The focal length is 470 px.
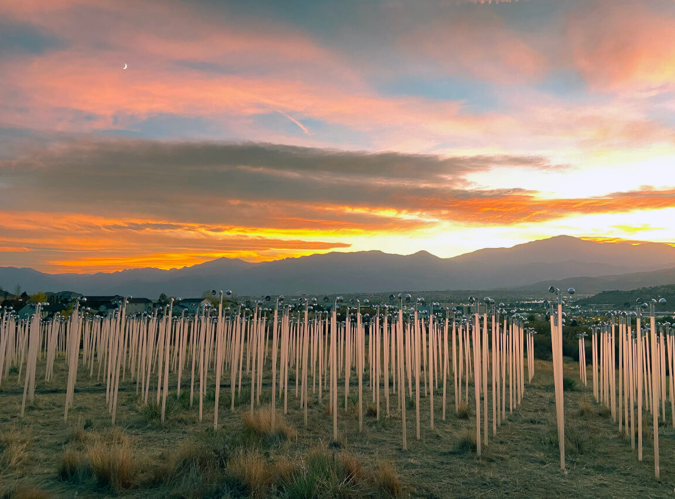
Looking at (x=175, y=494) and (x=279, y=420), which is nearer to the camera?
(x=175, y=494)

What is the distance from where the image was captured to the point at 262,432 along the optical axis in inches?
428

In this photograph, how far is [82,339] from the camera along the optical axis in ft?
125

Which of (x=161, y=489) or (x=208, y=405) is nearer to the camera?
(x=161, y=489)

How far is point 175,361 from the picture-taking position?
24.3 meters

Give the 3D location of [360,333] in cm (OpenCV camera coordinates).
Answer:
(73, 271, 1501)

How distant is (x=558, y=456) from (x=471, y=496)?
11.9 feet

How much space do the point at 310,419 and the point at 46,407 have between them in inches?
334

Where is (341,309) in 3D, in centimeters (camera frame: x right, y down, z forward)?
(24, 340, 2662)

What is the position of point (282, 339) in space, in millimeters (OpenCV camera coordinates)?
(-1567, 2583, 13421)

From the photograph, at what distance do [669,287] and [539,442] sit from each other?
7981 centimetres

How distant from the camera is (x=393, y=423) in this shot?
13258 millimetres

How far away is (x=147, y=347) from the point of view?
52.9ft

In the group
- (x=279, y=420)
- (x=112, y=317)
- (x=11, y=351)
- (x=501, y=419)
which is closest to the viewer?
(x=279, y=420)

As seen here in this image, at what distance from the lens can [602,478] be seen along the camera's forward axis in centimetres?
883

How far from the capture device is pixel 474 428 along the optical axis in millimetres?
11790

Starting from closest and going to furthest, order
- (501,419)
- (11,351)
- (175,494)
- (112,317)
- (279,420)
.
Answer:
(175,494) < (279,420) < (501,419) < (112,317) < (11,351)

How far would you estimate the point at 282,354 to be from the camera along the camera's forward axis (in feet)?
42.6

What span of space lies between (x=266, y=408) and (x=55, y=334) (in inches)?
519

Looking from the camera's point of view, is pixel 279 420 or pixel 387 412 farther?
pixel 387 412

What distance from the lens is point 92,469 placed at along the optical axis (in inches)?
324

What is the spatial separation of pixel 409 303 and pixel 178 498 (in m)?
6.29

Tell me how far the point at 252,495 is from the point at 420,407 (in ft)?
30.7
